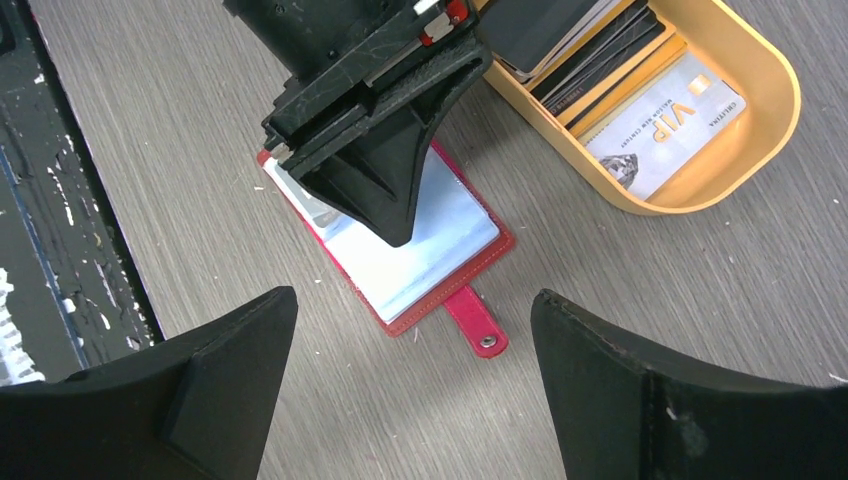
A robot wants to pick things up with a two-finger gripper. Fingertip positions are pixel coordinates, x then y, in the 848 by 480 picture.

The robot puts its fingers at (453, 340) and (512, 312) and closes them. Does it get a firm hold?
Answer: Yes

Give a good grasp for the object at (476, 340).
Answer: [[458, 353], [507, 306]]

